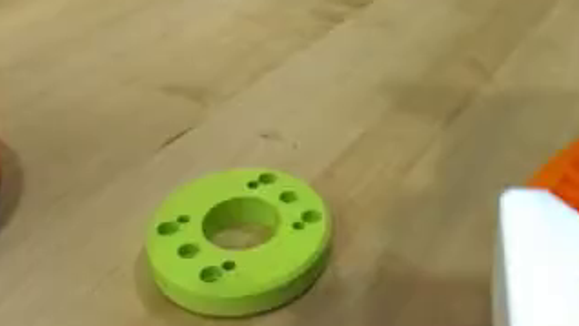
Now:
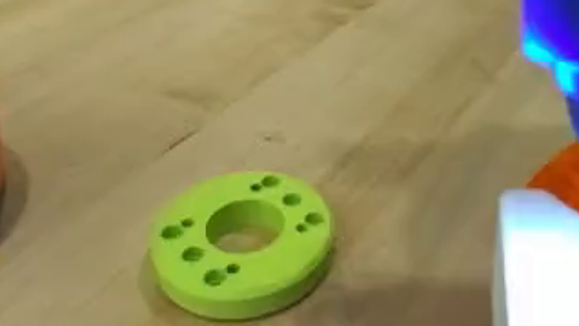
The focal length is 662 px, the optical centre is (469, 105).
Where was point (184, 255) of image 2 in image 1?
[180, 252]
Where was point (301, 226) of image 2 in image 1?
[297, 224]
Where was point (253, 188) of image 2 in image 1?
[250, 185]
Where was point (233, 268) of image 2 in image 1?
[229, 265]
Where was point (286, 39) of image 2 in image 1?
[284, 36]
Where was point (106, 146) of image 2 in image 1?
[102, 141]
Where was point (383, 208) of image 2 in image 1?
[380, 206]
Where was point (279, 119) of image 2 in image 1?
[276, 116]
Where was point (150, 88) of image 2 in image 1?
[146, 83]
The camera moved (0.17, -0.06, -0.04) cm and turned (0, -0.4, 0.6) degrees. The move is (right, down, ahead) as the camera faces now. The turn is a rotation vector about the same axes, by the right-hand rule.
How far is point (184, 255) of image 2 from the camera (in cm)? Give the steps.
Match in image 1: (180, 252)
Lens distortion: small
Without the rotation = (180, 252) rotated by (0, 0.4, -0.6) degrees = (187, 255)
Parallax in x = 187 - 184 = 3 px, too small to triangulate
Estimated depth ≈ 32.8 cm
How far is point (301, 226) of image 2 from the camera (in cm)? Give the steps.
Match in image 1: (297, 224)
Lens distortion: small
Without the rotation = (297, 224) rotated by (0, 0.4, -0.6) degrees = (303, 226)
Parallax in x = 303 - 301 = 2 px, too small to triangulate
Estimated depth ≈ 35.1 cm
